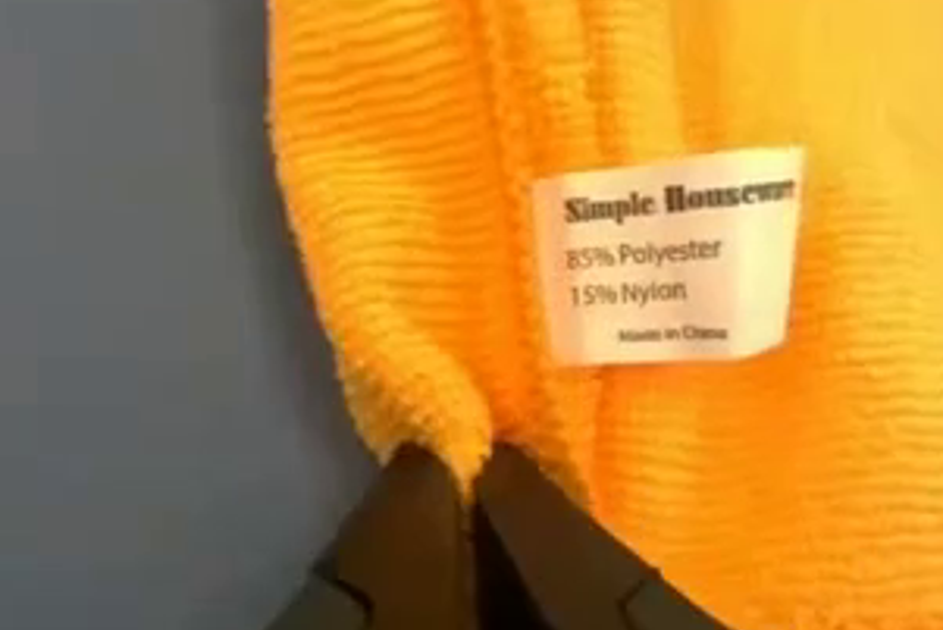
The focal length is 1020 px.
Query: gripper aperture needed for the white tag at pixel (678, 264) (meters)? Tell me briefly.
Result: The width across the white tag at pixel (678, 264) works out to 0.026 meters.
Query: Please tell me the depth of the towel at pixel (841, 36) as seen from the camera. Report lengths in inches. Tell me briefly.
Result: Looking through the camera, the towel at pixel (841, 36) is about 4.6 inches away.
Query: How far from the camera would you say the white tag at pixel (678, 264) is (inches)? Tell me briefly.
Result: The distance from the camera to the white tag at pixel (678, 264) is 4.1 inches.
